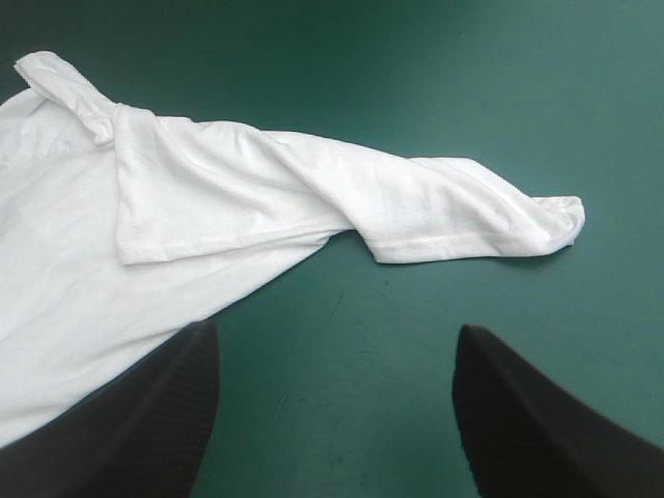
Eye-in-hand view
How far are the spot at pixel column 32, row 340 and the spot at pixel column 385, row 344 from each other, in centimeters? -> 28.9 centimeters.
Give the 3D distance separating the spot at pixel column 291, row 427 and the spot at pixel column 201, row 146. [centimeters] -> 25.0 centimeters.
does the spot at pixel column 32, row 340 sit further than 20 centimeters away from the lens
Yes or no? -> Yes.
